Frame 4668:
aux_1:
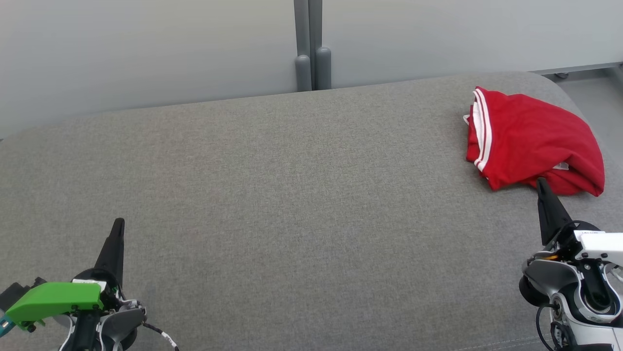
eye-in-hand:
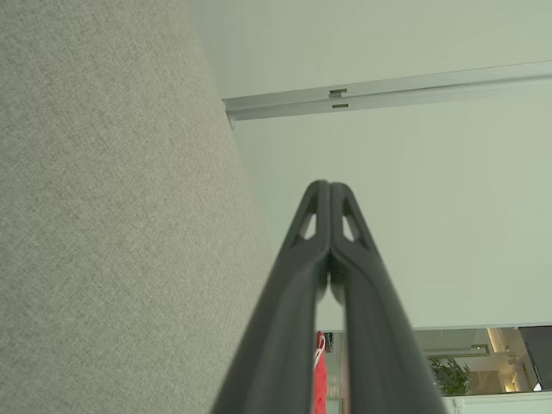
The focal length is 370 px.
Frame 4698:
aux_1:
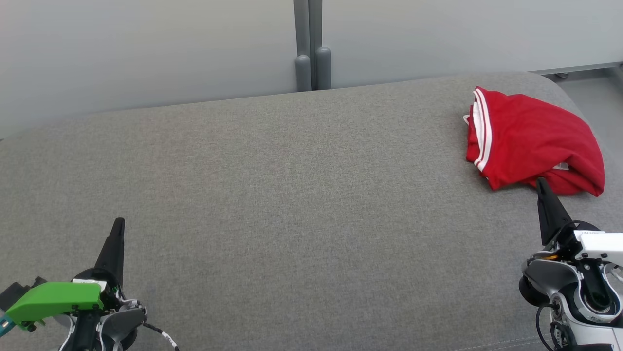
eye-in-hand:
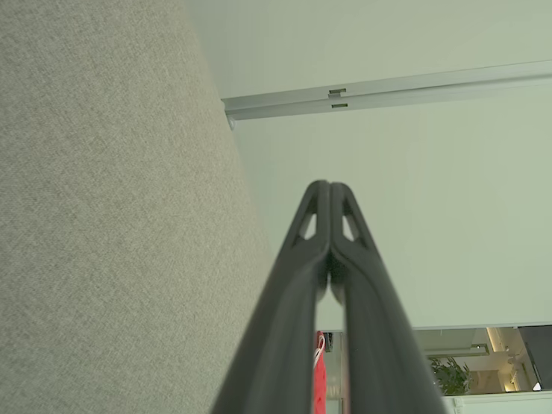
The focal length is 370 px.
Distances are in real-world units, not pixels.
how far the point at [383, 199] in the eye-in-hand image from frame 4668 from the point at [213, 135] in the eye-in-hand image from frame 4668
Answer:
It comes to 23.5 inches.
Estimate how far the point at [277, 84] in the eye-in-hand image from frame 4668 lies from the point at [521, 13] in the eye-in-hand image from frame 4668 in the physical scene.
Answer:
Roughly 17.9 inches in a straight line.
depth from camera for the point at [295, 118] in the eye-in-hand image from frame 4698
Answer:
Maybe 30.5 inches.
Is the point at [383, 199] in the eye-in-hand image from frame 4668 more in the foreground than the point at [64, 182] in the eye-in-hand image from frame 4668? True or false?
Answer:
False
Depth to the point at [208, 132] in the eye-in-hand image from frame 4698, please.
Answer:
Its depth is about 13.3 inches.
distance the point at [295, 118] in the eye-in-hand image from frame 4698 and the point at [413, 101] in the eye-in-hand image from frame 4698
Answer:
That's roughly 9.7 inches.
